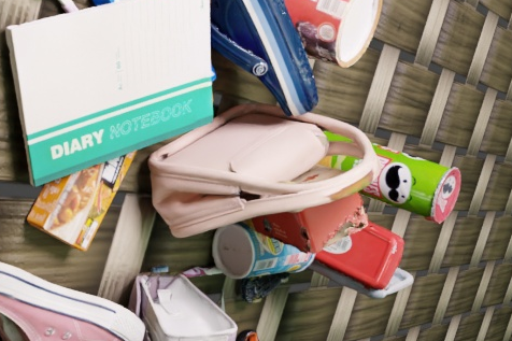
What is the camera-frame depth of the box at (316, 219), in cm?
113.0
